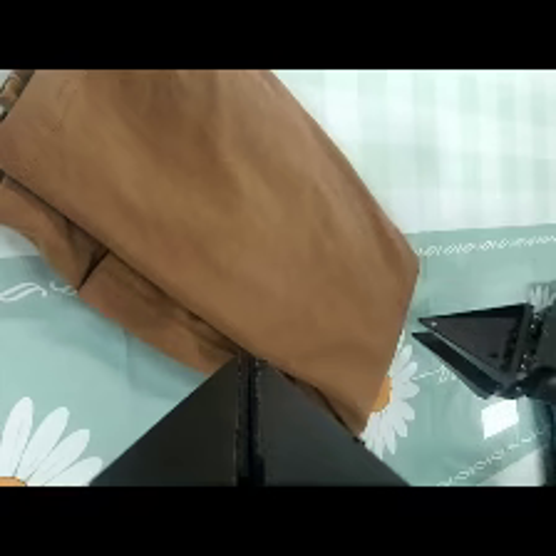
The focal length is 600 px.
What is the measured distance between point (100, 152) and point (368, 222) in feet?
0.781

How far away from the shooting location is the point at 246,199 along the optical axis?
410 mm

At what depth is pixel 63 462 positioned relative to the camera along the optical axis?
1.071 ft

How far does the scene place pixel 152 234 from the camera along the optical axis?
358 mm

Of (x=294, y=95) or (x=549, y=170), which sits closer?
(x=294, y=95)

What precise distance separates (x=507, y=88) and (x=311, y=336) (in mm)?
395

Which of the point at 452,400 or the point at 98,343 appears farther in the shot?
the point at 452,400

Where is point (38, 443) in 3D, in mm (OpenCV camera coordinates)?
(-118, 83, 318)

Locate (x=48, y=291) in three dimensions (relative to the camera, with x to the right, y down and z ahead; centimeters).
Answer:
(-11.4, 0.2, 32.2)

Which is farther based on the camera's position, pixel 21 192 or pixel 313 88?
pixel 313 88

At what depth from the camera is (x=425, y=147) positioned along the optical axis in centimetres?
54.6

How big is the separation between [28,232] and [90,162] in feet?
0.177

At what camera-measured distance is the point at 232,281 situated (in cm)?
39.8

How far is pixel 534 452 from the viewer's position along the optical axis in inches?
26.85

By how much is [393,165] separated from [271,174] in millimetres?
143

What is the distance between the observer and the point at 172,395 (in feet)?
1.218

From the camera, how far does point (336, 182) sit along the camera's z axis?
468 mm

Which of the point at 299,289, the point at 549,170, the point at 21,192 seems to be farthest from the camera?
the point at 549,170

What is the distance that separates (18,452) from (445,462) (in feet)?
1.321

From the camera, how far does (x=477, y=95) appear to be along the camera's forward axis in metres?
0.605

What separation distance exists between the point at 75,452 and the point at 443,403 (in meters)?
0.360

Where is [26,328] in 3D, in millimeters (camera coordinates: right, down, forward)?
(-123, 22, 315)

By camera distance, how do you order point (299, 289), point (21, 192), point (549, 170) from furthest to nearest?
point (549, 170), point (299, 289), point (21, 192)
